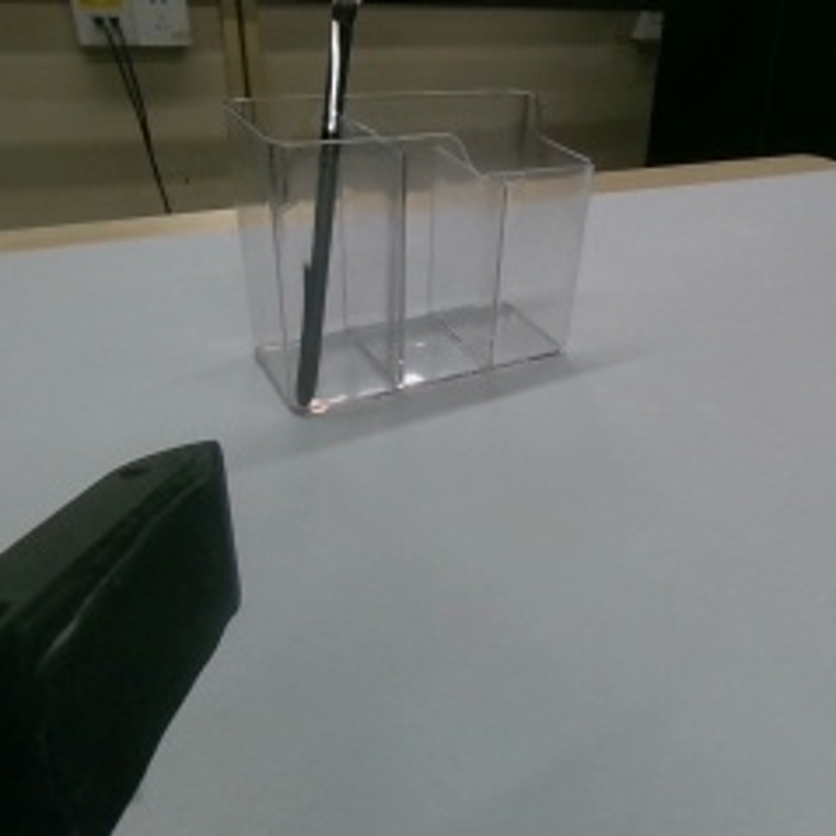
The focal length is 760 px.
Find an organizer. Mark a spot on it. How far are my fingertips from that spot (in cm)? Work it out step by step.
Where the fingertips would meet: at (581, 463), depth ≈ 11.2 cm
Organizer: at (463, 190), depth ≈ 26.9 cm
Ahead = object depth - fingertip depth = 26.9 - 11.2 = 15.7 cm
Right of the fingertips ≈ -2.7 cm
Down from the fingertips ≈ -8.7 cm
Distance = sqrt(ahead^2 + right^2 + down^2) = sqrt(15.7^2 + (-2.7)^2 + (-8.7)^2) = 18.2 cm
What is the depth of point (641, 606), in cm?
22.2
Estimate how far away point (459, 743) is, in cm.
18.1
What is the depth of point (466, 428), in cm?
28.9
